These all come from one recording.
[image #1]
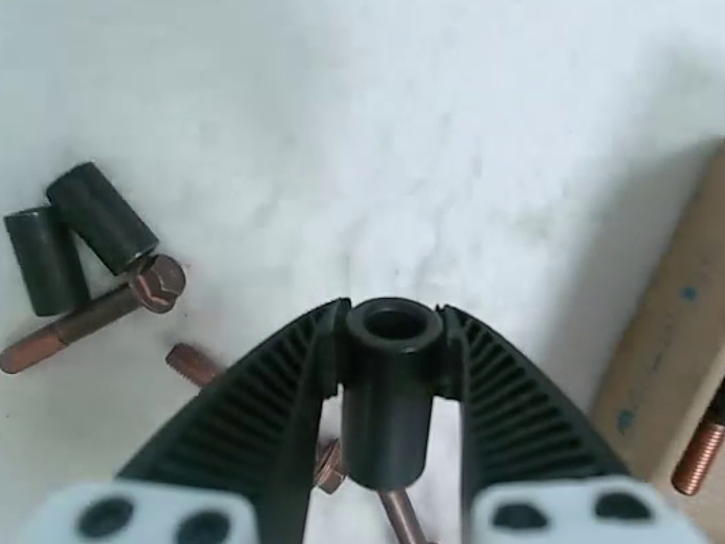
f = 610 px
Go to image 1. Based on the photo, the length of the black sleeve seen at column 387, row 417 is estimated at 4.1 cm.
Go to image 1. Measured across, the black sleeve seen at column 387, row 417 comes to 1.8 cm.
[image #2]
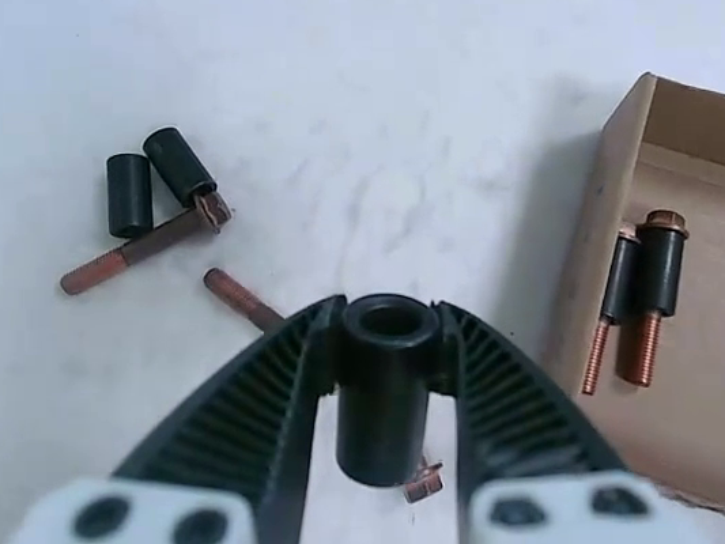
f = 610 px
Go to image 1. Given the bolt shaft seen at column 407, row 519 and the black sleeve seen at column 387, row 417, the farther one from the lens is the bolt shaft.
